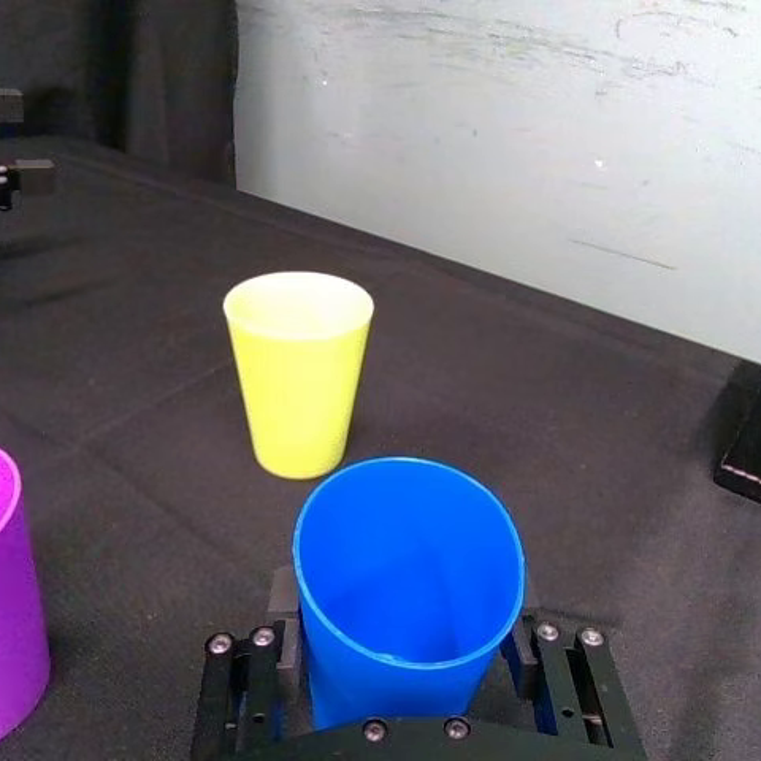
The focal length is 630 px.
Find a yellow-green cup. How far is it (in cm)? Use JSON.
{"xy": [278, 360], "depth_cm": 25.0}
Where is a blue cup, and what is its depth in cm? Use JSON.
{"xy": [408, 554], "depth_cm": 18.4}
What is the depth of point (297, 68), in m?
0.88
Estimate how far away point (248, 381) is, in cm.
27.0
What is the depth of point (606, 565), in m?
0.26
